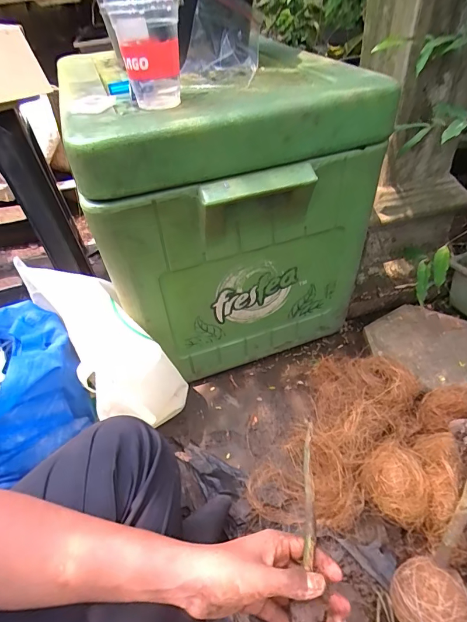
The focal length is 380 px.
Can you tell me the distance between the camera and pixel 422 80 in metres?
0.65

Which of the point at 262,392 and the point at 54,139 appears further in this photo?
the point at 54,139

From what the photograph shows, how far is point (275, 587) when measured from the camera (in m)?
0.33

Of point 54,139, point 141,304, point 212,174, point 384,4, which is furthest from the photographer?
point 54,139

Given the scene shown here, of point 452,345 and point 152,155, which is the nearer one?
point 152,155

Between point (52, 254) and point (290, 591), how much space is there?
32.95 inches

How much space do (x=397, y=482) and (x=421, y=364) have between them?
25.6 cm

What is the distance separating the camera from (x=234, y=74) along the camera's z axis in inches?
22.94

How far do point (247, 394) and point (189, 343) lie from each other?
6.34 inches

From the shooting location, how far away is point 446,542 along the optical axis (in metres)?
0.44

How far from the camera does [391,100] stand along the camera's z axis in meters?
0.50

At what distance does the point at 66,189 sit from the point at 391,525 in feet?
3.98

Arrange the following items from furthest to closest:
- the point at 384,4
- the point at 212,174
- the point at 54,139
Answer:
the point at 54,139, the point at 384,4, the point at 212,174

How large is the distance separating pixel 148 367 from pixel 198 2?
1.784 feet

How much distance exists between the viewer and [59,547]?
32.7cm

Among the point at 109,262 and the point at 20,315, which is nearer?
the point at 109,262

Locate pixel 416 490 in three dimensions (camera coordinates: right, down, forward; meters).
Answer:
(0.235, 0.231, 0.488)

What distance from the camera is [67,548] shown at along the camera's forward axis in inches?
12.90

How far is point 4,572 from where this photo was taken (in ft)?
1.02

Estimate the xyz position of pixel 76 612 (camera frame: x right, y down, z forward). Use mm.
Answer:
(-148, 284, 358)

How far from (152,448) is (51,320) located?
1.125 ft

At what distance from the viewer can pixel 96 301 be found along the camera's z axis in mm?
614

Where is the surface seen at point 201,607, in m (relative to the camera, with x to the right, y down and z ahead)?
(-0.029, 0.268, 0.342)
